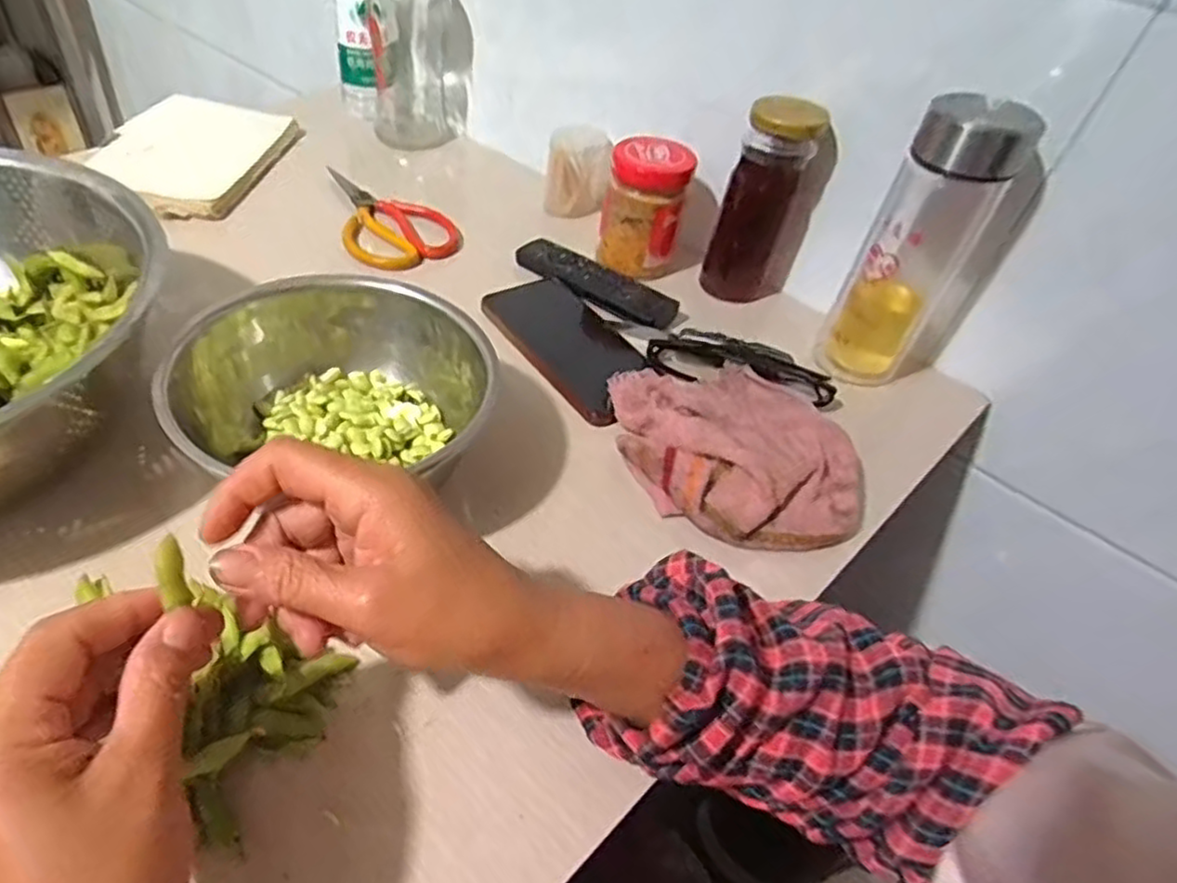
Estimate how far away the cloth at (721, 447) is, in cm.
47.1
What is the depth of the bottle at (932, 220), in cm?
51.0
